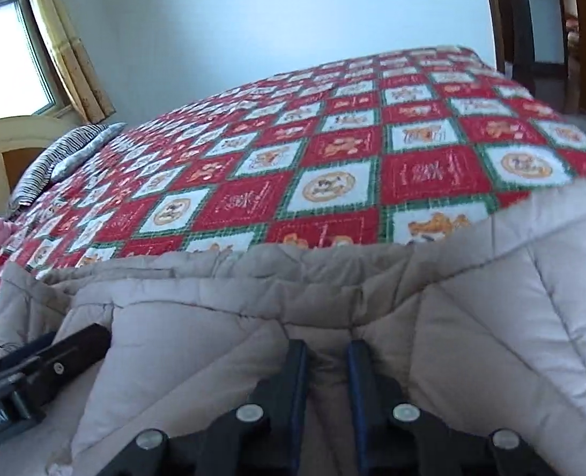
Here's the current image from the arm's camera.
What's the distance to point (391, 349) from the camera position?
102 mm

Please compare point (509, 275) and point (552, 48) and say which is nearer to the camera.
point (509, 275)

Depth to point (368, 328), please.
112 mm

Point (540, 56) to point (552, 48), how far?
213 mm

